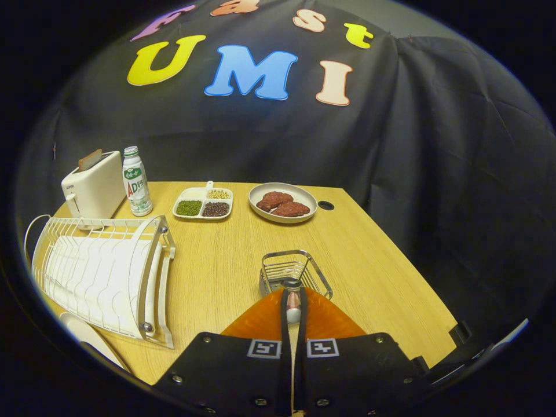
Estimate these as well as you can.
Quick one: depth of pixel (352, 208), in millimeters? 651mm.
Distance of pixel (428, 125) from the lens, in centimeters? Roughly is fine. 58cm.
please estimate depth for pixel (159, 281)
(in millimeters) 265mm.
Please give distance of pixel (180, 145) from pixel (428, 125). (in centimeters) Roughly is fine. 109cm.
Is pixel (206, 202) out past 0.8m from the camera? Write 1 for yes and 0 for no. 0
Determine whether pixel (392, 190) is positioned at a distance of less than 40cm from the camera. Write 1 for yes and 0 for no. 0
